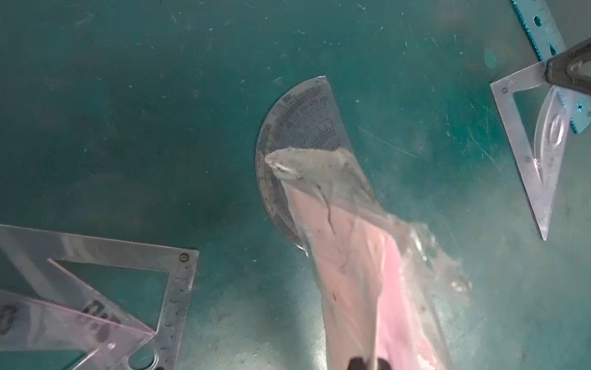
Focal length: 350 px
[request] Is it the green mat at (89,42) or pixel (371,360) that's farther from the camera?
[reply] the green mat at (89,42)
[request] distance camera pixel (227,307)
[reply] about 0.182 m
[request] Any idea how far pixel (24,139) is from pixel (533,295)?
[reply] about 0.297 m
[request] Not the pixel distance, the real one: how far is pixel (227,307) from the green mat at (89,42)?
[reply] about 0.129 m
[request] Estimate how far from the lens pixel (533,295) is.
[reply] about 0.220 m
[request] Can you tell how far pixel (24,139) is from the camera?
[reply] about 0.172 m
